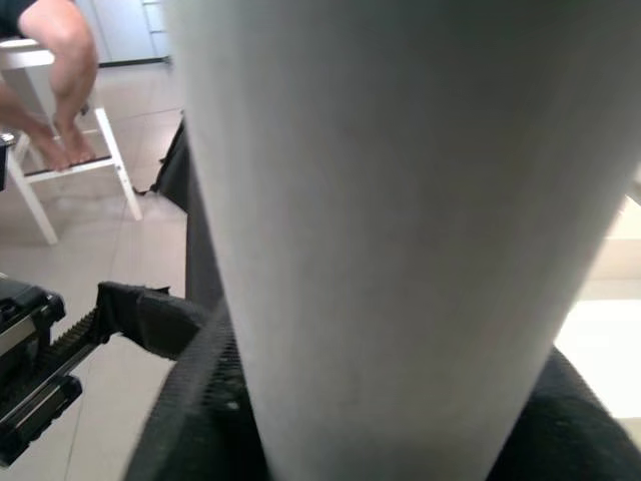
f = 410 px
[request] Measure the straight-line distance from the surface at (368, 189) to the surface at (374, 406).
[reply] 0.035 m.
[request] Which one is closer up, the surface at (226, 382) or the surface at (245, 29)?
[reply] The surface at (245, 29).
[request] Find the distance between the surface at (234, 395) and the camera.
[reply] 0.064 m.
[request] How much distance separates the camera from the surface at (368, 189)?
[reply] 0.044 m.
